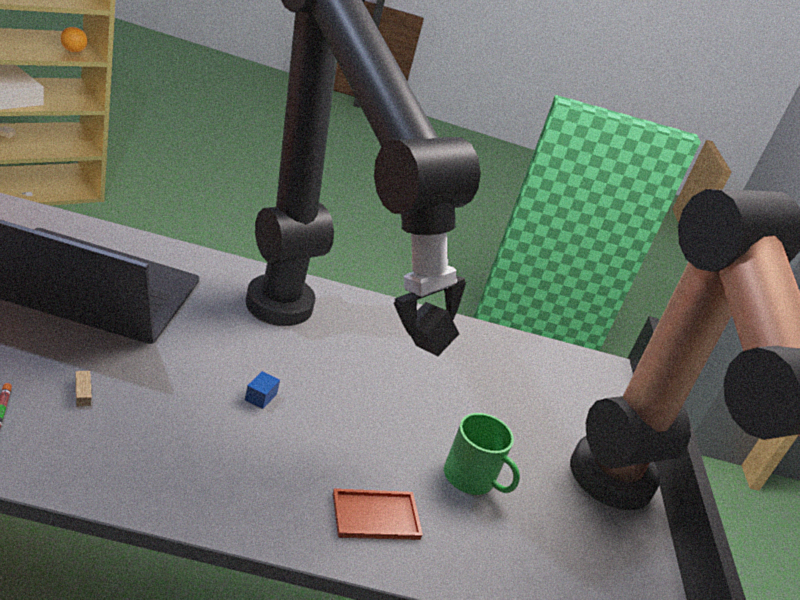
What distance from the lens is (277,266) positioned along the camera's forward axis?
4.574 feet

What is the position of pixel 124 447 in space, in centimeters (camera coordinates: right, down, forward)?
(-37.8, 20.2, 112.1)

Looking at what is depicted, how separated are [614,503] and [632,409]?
0.157 metres

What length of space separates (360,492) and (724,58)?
3656 millimetres

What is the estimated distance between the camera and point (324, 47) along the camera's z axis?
1.223m

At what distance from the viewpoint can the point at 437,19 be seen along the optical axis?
13.844 ft

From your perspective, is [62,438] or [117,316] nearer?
[62,438]

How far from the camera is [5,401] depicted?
44.18 inches

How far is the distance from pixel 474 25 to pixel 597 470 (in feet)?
11.071

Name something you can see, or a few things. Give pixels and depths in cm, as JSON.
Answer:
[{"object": "tray", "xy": [376, 514], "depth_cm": 113.1}, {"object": "mug", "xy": [477, 462], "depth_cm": 117.7}]

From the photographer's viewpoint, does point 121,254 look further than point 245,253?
No

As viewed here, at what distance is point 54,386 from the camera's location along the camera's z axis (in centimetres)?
118.2

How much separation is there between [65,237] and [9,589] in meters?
0.756

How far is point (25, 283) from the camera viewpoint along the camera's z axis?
4.116ft

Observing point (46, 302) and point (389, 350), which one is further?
point (389, 350)

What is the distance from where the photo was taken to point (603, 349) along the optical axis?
297.6 centimetres

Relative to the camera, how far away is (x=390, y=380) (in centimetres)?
138.4

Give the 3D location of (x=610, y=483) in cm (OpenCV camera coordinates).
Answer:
(32.3, 28.2, 125.5)
